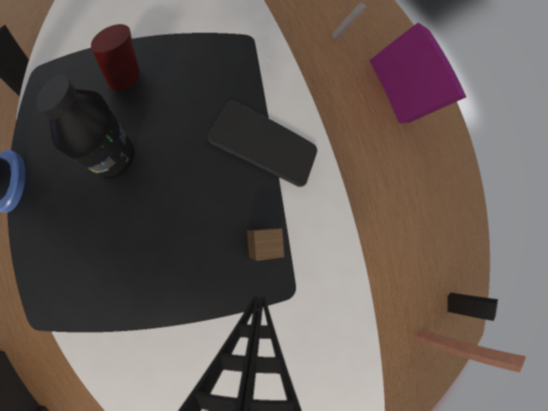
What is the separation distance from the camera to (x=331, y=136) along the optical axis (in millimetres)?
1389

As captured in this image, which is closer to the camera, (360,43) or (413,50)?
(413,50)

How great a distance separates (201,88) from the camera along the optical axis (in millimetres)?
263

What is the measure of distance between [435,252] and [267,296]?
2255 millimetres

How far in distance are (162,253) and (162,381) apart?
0.190m

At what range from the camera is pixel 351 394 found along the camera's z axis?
0.303 m

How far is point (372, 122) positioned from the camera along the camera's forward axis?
156.4cm

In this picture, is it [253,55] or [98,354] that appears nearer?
[98,354]

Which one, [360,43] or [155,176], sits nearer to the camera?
[155,176]

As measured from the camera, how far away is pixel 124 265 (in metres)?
0.210

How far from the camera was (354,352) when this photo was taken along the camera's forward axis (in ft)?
1.018

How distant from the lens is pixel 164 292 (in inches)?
8.83

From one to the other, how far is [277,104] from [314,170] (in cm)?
11.4

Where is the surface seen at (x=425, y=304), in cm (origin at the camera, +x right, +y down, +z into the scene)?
(151.9, 99.4, 165.8)

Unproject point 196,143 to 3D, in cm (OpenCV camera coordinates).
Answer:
(-9.8, -7.8, 25.5)

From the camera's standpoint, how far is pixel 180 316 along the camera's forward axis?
8.93 inches

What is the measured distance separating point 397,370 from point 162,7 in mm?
2786
